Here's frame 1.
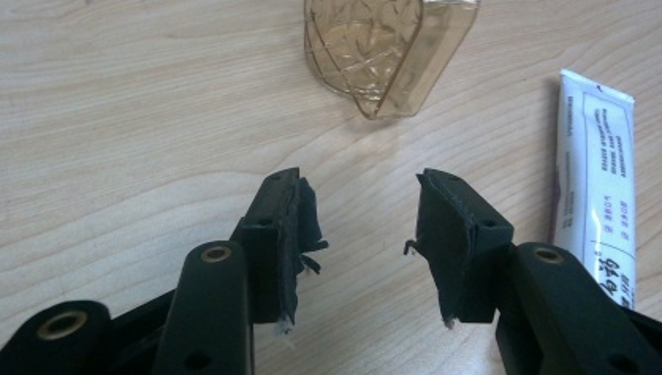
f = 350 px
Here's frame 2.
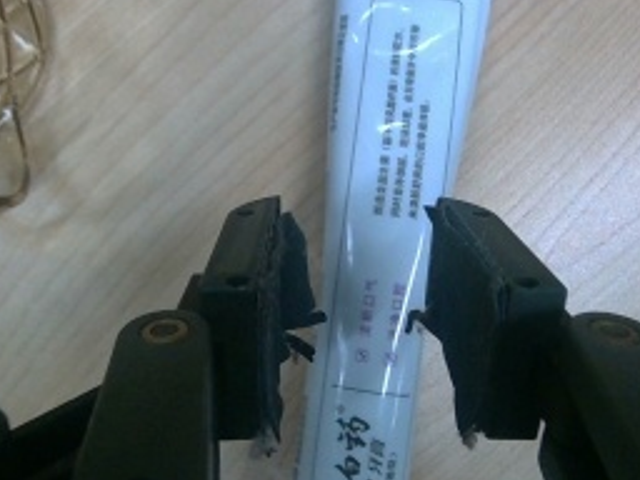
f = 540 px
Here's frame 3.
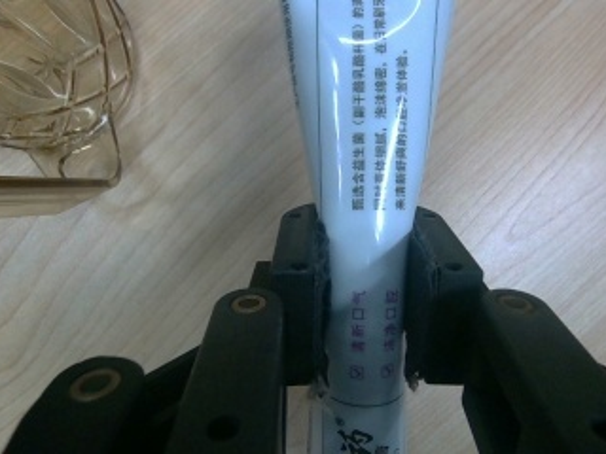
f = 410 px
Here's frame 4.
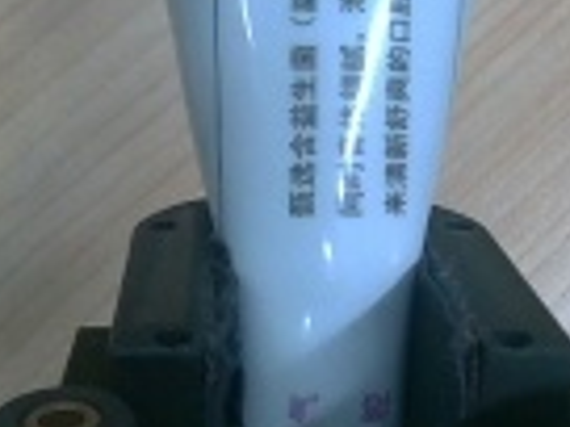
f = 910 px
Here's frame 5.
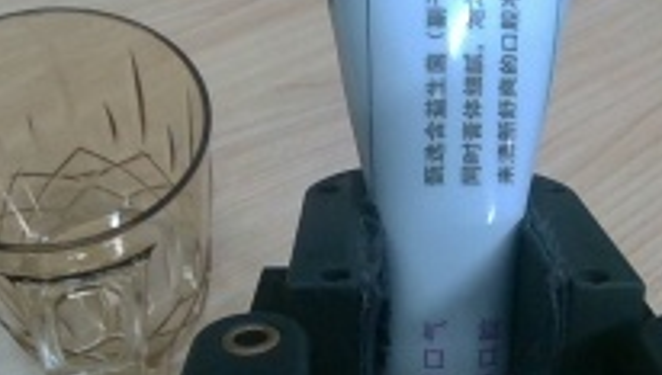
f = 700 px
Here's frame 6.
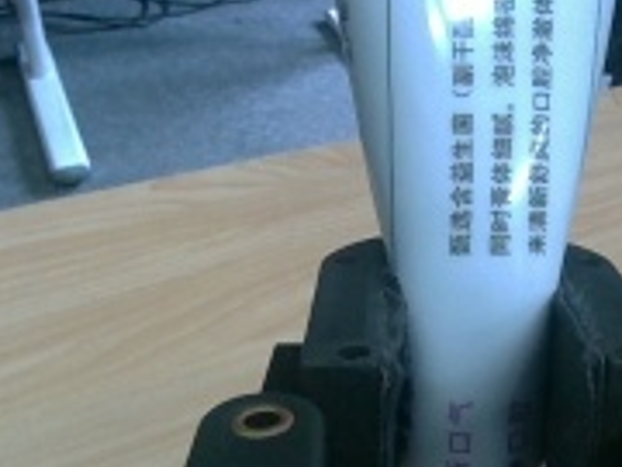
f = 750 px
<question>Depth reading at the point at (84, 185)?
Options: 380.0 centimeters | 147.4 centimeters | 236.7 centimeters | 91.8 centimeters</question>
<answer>147.4 centimeters</answer>
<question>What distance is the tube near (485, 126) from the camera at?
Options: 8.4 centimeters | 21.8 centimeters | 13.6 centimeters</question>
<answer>8.4 centimeters</answer>
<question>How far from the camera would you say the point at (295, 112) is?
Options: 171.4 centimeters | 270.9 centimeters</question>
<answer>171.4 centimeters</answer>
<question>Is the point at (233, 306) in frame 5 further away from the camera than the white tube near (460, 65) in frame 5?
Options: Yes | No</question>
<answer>Yes</answer>
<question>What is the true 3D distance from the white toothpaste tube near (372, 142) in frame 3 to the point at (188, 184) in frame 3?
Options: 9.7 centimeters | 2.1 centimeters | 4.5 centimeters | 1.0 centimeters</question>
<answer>9.7 centimeters</answer>
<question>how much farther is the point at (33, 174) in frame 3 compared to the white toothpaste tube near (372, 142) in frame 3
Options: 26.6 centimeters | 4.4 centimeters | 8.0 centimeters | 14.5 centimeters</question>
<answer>8.0 centimeters</answer>
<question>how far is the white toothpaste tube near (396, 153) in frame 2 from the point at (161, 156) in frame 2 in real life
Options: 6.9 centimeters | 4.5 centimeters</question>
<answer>6.9 centimeters</answer>
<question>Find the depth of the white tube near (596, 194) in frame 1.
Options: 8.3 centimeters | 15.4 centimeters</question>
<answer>15.4 centimeters</answer>
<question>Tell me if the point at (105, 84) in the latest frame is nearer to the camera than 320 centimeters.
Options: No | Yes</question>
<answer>Yes</answer>
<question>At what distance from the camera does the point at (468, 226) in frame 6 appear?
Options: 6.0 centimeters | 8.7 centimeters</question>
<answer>8.7 centimeters</answer>
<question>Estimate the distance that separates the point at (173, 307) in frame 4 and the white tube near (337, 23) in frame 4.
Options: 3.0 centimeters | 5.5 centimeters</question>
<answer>3.0 centimeters</answer>
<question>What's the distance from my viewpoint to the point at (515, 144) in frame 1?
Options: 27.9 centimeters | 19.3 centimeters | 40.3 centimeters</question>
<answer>19.3 centimeters</answer>
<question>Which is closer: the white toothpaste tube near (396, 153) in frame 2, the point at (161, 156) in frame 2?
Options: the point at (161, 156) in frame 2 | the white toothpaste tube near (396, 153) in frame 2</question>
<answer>the white toothpaste tube near (396, 153) in frame 2</answer>
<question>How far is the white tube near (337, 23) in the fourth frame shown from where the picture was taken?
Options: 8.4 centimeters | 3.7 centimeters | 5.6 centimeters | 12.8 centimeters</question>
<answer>8.4 centimeters</answer>
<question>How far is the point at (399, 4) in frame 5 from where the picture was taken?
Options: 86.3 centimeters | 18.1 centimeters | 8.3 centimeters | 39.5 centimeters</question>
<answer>8.3 centimeters</answer>
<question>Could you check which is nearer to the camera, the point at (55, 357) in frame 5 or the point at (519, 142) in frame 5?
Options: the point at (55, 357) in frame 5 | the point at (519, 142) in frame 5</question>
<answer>the point at (519, 142) in frame 5</answer>
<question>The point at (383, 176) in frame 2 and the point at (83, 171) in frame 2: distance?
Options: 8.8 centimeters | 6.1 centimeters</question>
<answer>8.8 centimeters</answer>
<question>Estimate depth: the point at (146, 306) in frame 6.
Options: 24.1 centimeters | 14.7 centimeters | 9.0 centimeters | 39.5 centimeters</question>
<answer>39.5 centimeters</answer>
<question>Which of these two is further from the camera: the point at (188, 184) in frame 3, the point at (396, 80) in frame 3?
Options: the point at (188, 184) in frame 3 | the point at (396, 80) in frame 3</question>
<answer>the point at (188, 184) in frame 3</answer>
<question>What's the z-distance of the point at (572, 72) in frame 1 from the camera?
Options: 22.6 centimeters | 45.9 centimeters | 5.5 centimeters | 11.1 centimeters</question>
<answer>22.6 centimeters</answer>
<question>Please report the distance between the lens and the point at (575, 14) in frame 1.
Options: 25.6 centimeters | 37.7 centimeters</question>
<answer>25.6 centimeters</answer>
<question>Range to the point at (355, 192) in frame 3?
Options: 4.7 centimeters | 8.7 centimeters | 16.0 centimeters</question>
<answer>8.7 centimeters</answer>
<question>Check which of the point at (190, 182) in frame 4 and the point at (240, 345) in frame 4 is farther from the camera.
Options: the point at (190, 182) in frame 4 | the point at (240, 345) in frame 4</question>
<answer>the point at (190, 182) in frame 4</answer>
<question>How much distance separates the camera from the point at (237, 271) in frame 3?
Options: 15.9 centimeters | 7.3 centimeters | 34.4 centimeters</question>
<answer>15.9 centimeters</answer>
